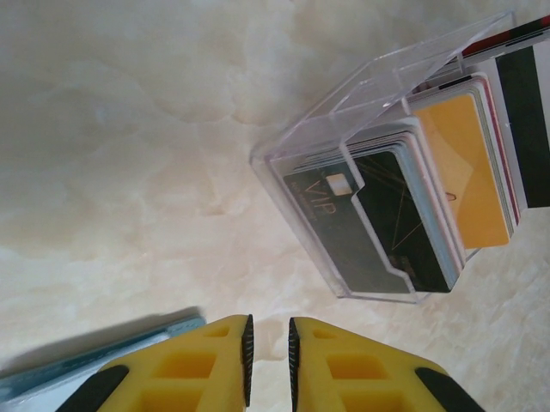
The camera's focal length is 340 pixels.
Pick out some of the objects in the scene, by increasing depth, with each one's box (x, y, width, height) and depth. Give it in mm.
- teal plastic object: [0, 311, 205, 101], 119 mm
- orange card: [415, 94, 95, 155], 142 mm
- black VIP card: [284, 152, 165, 142], 144 mm
- clear plastic card holder: [251, 12, 263, 291], 150 mm

